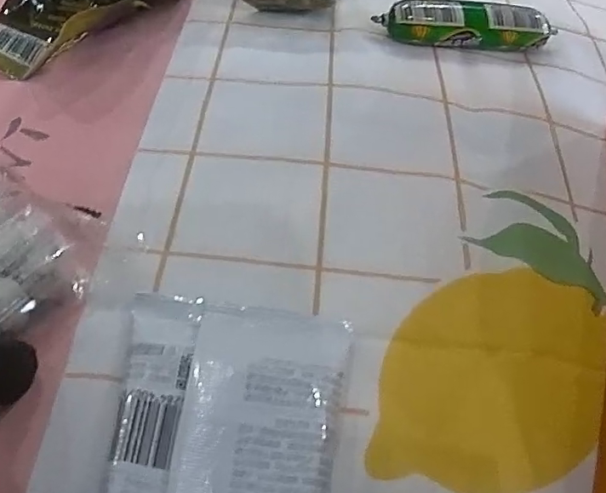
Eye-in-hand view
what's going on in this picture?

a few packaged items are lying on a printed cloth, seen from above.

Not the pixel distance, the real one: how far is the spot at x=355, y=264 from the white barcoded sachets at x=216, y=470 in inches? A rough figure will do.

3

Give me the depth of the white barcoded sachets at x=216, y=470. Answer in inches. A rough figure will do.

6

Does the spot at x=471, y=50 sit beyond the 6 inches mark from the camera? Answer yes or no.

yes

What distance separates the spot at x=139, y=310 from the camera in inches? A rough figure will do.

7

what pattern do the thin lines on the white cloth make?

an orange-brown grid

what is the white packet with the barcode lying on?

it's lying on the white cloth, next to the printed lemon.

